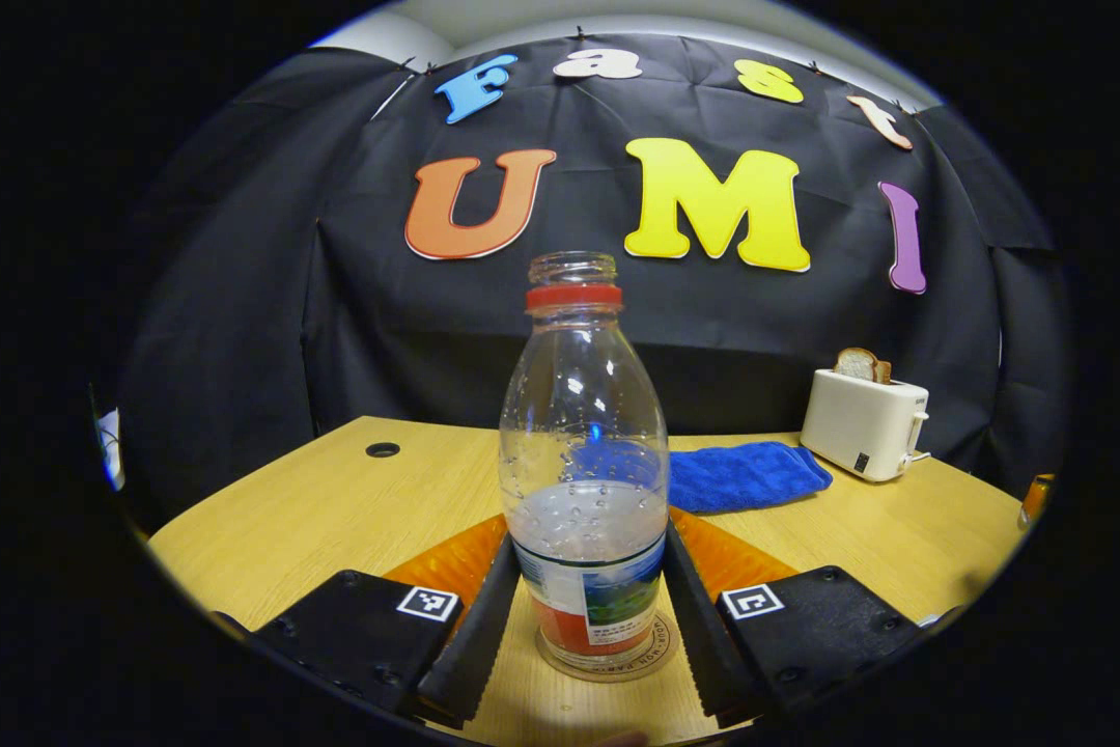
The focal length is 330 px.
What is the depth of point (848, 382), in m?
0.37
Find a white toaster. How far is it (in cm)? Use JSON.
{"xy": [868, 416], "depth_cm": 32.2}
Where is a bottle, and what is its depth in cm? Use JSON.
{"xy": [582, 465], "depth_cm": 8.9}
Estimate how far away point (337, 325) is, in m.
0.49
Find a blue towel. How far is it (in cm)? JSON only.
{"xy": [752, 475], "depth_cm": 32.0}
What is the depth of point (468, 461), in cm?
38.5
